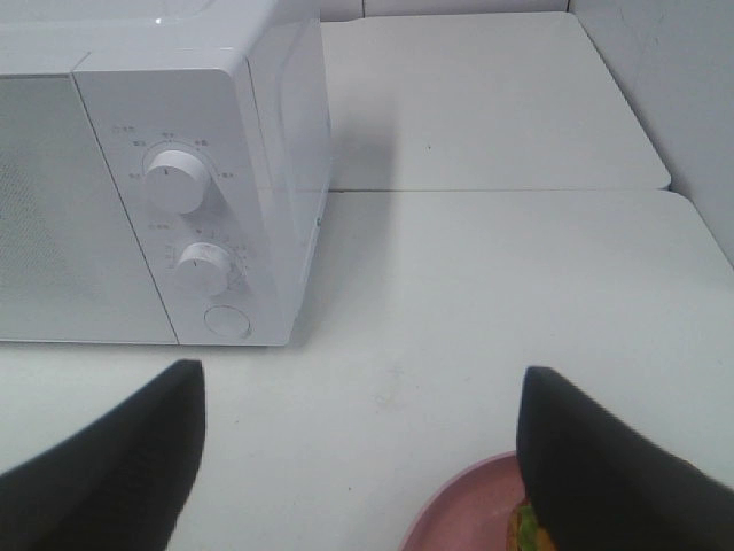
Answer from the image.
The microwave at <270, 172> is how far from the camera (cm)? 40.0 cm.
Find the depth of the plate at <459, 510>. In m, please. 0.362 m.
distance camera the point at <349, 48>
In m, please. 0.960 m.
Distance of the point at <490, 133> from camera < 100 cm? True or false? True.
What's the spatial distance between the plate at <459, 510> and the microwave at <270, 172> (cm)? 25.4 cm.
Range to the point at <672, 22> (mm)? 658 mm.
